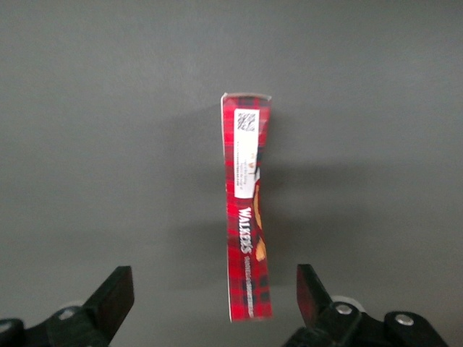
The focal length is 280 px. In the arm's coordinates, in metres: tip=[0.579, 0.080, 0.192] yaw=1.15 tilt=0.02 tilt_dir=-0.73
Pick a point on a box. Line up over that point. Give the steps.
Box: at (247, 217)
Spot straight below the gripper: (223, 191)
Gap right in the picture ≈ 0.024 m
Gap up in the picture ≈ 0.000 m
Picture right, in the arm's axes = (cos(yaw), sin(yaw)) = (cos(1.15), sin(1.15)) = (0.408, 0.913)
Picture up, in the arm's axes = (-sin(yaw), cos(yaw)) = (-0.913, 0.408)
Move = gap right × picture right + gap up × picture up = 0.024 × (0.408, 0.913) + 0.000 × (-0.913, 0.408) = (0.010, 0.022) m
Goal = tip + move = (0.579, 0.080) + (0.010, 0.022) = (0.589, 0.102) m
Distance to move = √(0.010² + 0.022²) = 0.024 m
Lined up before moving (within 0.02 m)? 0.024 ≥ 0.02, so no
